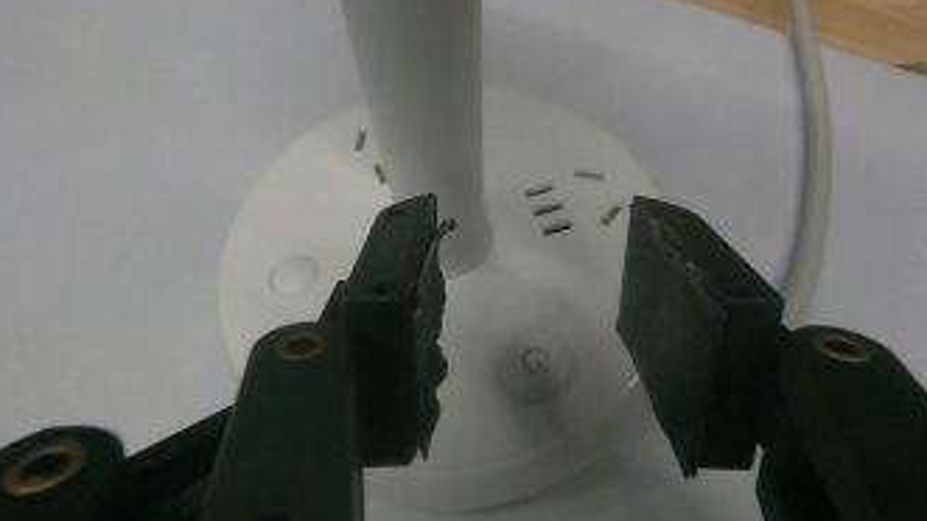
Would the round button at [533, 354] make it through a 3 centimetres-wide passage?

Yes.

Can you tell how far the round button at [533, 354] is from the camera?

13.6 centimetres.

